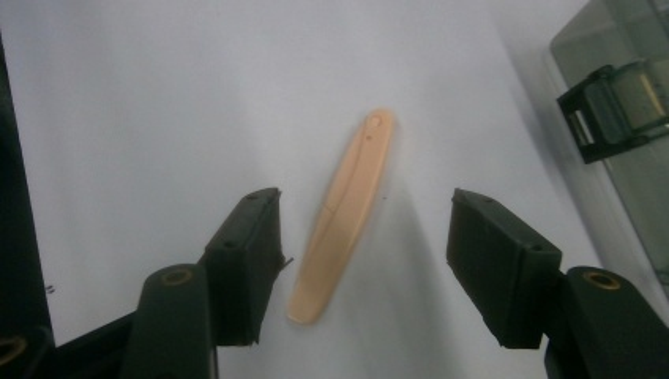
What distance is the spot at pixel (x=502, y=285) from the camera at, in cm? Reply in plain English.
Answer:
Relative to the camera, the spot at pixel (x=502, y=285) sits at a depth of 7.3 cm.
is the camera less than 30 cm away from the spot at pixel (x=84, y=155)
True or false?
Answer:
true
What depth does the camera see the spot at pixel (x=300, y=15) at, in cm? Reply in plain English.
Answer:
As far as I can tell, the spot at pixel (x=300, y=15) is 14.1 cm from the camera.
How far is the spot at pixel (x=436, y=185) from the spot at pixel (x=502, y=285), in cm? Reply in plain English.
Answer:
The 3D distance between the spot at pixel (x=436, y=185) and the spot at pixel (x=502, y=285) comes to 6.1 cm.
Relative to the camera, is the spot at pixel (x=436, y=185) nearer than the spot at pixel (x=246, y=302)? True or false?
Answer:
false
the spot at pixel (x=489, y=188) further than 30 cm from cam
True or false?
Answer:
false
distance camera the spot at pixel (x=166, y=117)
Report lengths in cm. Reply in plain English.
Answer:
As far as I can tell, the spot at pixel (x=166, y=117) is 13.5 cm from the camera.
